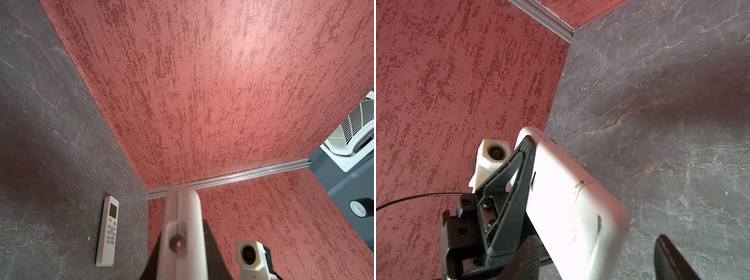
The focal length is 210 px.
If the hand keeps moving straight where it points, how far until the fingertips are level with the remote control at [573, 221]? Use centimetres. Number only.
2.5
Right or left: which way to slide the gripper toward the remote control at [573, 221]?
left
